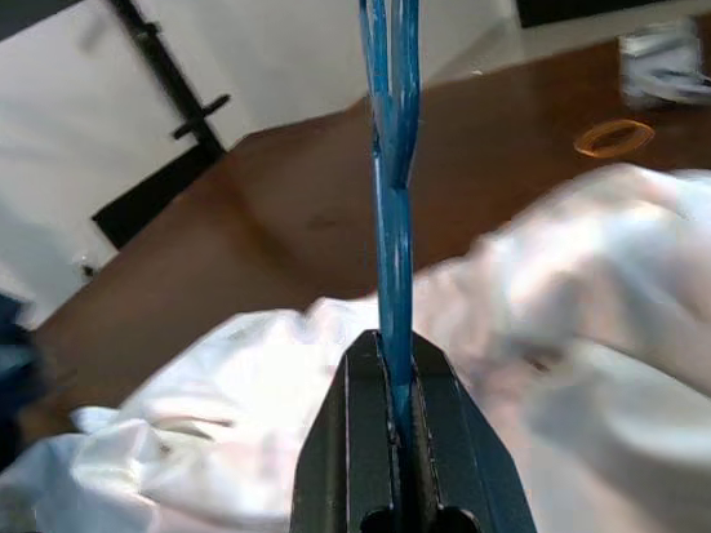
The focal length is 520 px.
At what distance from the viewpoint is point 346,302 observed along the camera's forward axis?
1.029ft

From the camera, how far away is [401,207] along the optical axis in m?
0.089

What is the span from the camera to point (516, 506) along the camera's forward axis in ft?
0.221

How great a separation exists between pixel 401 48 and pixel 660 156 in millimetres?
288

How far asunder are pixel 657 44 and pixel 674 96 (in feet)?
0.172

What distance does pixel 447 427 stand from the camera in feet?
0.251

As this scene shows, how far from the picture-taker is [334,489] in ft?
0.223

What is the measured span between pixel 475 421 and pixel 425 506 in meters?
0.015

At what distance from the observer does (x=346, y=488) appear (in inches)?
2.67

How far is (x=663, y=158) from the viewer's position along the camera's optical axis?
313 millimetres

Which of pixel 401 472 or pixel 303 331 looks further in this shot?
pixel 303 331

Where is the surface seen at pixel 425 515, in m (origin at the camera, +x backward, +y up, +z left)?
(-0.069, -0.033, -0.009)

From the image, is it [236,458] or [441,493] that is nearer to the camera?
[441,493]

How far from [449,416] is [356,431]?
1.5 cm

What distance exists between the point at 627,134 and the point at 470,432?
0.333m

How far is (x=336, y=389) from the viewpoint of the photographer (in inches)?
3.23

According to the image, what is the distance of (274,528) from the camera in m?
0.198

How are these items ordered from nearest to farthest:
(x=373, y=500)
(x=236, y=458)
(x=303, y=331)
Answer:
1. (x=373, y=500)
2. (x=236, y=458)
3. (x=303, y=331)

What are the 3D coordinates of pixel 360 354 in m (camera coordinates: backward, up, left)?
(-0.089, -0.015, -0.001)

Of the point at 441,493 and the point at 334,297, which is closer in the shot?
the point at 441,493

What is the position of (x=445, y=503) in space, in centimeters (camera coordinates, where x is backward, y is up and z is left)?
(-6.6, -3.0, -1.1)

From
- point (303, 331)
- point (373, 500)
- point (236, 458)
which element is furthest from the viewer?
point (303, 331)

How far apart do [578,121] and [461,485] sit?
0.375 metres
